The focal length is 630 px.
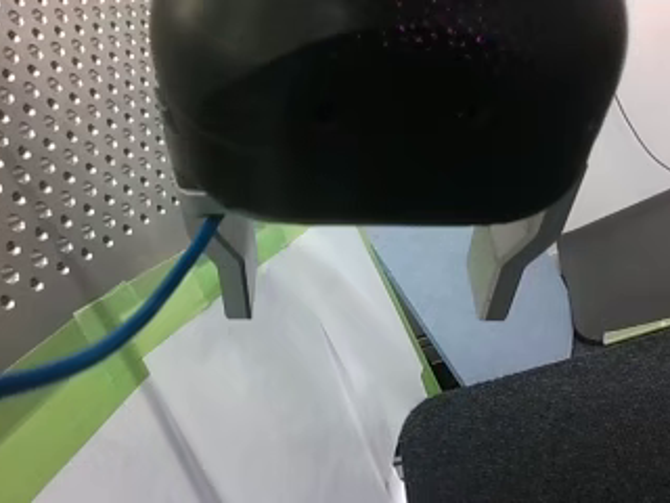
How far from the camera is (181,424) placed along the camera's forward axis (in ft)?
1.18

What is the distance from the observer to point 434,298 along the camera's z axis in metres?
0.85

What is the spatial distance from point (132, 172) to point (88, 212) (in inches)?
2.11

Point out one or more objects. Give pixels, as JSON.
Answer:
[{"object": "blue cable", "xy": [128, 336]}]

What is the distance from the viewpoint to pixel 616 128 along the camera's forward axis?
1289mm

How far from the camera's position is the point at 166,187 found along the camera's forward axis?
1.394ft

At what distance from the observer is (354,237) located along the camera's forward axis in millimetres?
729

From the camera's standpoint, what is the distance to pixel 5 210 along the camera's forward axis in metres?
0.30

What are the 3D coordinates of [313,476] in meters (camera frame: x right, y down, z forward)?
(-0.017, 0.174, 0.486)

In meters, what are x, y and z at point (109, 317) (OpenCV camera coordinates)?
(-0.120, 0.035, 0.337)

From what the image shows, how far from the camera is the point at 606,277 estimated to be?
1.22 metres

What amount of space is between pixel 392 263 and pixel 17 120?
0.54 m

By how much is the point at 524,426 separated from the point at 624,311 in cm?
58.4

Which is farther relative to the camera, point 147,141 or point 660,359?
point 660,359

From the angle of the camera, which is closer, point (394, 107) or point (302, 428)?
point (394, 107)

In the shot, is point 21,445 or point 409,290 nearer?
point 21,445

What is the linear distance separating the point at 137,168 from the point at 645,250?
1078 mm

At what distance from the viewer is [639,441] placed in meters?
0.59
